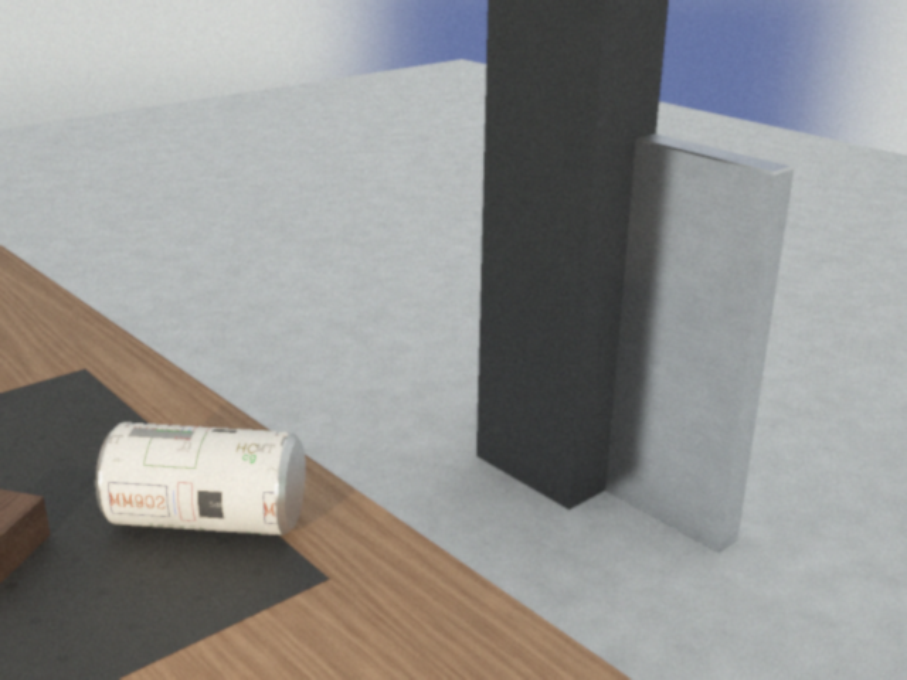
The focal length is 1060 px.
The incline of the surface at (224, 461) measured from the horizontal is 36 degrees.
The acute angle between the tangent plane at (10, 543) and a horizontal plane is 90 degrees.
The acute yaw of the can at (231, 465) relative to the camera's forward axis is 85 degrees.
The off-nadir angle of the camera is 65 degrees.
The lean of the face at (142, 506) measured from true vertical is 6 degrees.
